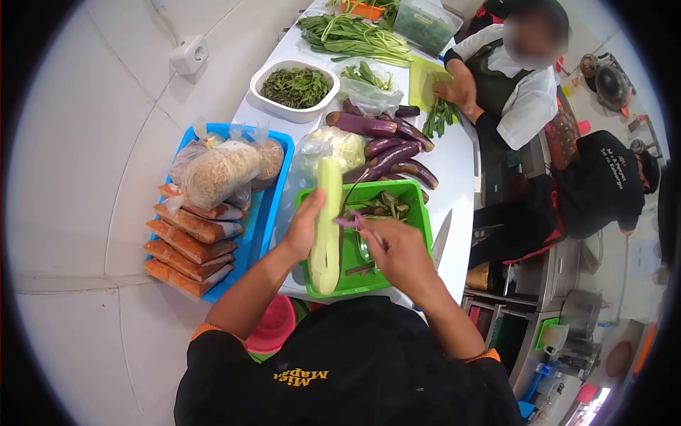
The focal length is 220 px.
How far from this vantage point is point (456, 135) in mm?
680

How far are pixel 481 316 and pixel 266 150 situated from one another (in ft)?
5.331

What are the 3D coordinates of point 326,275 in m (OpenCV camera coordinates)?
(-0.028, 0.101, 0.353)

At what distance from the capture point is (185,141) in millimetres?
428

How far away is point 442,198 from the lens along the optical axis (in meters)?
0.632

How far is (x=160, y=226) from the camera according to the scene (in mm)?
344

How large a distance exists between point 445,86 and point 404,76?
0.173m

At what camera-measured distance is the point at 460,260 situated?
1.937 ft

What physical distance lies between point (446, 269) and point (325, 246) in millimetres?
413

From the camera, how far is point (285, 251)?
34.5 centimetres

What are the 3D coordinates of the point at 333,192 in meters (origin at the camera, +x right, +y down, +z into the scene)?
(-0.015, -0.036, 0.344)

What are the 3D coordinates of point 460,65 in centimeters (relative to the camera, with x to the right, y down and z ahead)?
(37.7, -47.8, 50.5)

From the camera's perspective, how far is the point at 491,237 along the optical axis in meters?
1.170

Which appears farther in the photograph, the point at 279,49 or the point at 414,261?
the point at 279,49

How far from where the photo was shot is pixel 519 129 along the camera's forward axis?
0.481 meters

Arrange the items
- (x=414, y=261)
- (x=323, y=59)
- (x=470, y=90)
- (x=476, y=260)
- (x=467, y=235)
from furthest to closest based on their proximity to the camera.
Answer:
(x=476, y=260) > (x=323, y=59) > (x=467, y=235) > (x=470, y=90) > (x=414, y=261)

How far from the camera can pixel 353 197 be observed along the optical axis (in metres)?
0.539

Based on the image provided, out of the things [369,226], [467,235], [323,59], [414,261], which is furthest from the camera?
[323,59]

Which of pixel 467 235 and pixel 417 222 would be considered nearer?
pixel 417 222

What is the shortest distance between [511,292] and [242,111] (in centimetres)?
175.4

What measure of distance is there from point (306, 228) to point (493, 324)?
54.45 inches

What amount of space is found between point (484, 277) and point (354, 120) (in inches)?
53.13
